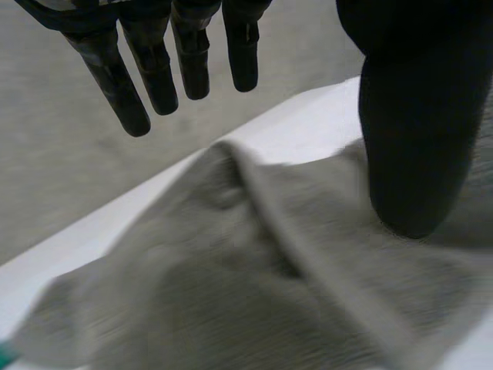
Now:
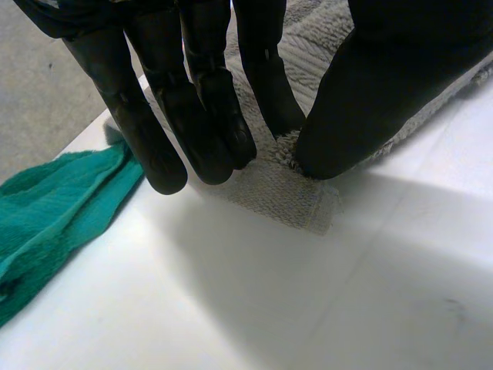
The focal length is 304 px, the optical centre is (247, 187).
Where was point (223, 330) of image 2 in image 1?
out of view
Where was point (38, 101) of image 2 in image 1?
out of view
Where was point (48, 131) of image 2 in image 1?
out of view
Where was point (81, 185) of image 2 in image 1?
out of view
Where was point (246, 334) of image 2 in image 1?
out of view
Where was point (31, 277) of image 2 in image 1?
out of view
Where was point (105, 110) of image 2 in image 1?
[21, 255]
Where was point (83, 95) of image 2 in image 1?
[2, 239]
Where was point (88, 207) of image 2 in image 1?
out of view
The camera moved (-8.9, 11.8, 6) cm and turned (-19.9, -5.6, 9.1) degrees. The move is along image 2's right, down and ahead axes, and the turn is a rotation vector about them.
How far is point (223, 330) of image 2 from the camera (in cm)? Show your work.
In image 1: out of view, so can't triangulate
Depth by eye ≈ 10.7 cm
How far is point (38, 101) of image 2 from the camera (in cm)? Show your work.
In image 1: out of view, so can't triangulate
Depth by eye ≈ 47.5 cm
